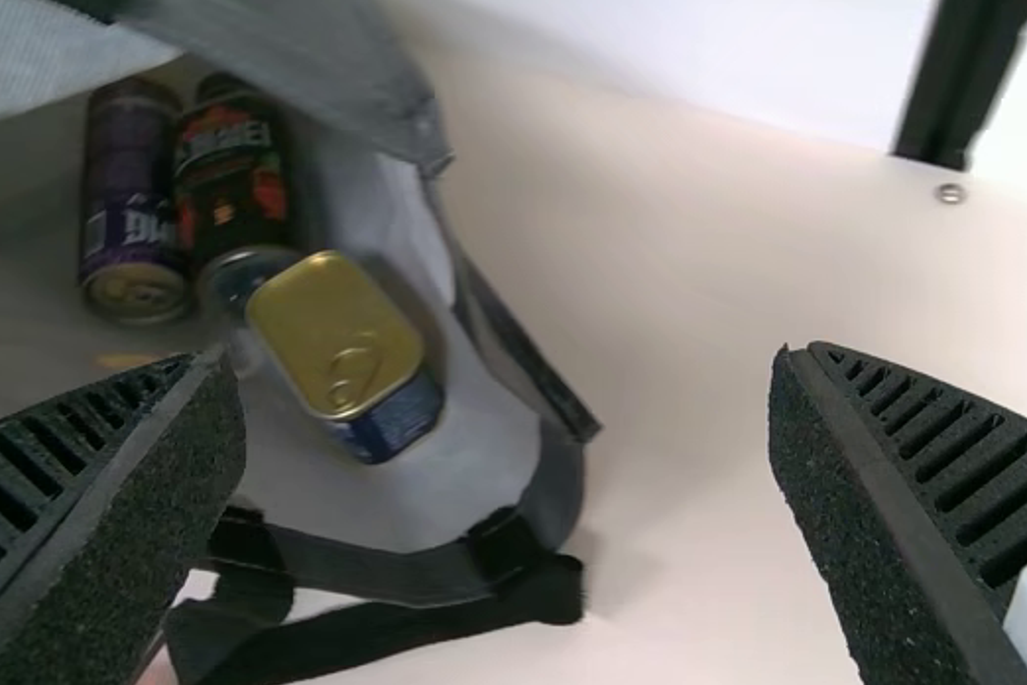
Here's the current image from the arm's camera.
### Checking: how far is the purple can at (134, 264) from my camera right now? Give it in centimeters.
40.8 centimeters

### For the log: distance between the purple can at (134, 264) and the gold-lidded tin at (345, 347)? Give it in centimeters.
14.7 centimeters

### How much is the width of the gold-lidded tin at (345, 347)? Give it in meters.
0.058 meters

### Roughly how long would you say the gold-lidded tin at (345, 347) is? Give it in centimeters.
10.4 centimeters

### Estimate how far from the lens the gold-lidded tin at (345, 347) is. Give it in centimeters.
35.1 centimeters

